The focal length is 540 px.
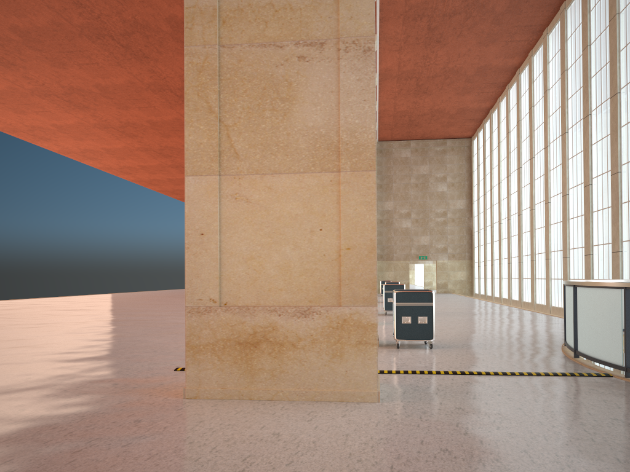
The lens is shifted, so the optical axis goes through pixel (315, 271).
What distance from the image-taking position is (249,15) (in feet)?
28.1

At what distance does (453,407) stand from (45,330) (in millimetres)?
17186

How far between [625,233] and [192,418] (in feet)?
73.9

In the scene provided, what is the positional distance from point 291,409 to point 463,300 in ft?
120

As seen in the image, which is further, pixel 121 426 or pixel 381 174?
pixel 381 174

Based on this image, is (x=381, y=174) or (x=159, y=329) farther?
(x=381, y=174)

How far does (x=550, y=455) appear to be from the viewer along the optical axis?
18.9 ft

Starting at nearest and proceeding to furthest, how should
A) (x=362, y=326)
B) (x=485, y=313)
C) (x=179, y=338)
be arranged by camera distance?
(x=362, y=326) → (x=179, y=338) → (x=485, y=313)

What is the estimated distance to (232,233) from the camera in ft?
28.1

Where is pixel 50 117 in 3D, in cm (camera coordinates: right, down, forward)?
(-2526, -1473, 5204)

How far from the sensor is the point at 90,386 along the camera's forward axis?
9622 millimetres

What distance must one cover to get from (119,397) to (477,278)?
53.7 m

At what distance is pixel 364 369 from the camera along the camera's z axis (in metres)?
8.29

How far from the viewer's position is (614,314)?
10362mm

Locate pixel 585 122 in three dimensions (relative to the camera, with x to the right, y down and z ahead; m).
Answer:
(13.74, -7.58, 27.67)

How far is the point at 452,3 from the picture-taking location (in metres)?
30.8

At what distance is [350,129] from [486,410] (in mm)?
4589

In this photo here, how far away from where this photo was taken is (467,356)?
13.0 metres

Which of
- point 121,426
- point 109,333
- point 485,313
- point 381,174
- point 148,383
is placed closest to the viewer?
point 121,426

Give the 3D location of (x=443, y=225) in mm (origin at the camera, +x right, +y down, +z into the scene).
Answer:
(14464, -5214, 61095)

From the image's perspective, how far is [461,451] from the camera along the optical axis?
591cm

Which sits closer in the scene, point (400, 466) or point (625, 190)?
point (400, 466)

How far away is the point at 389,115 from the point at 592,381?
149 ft
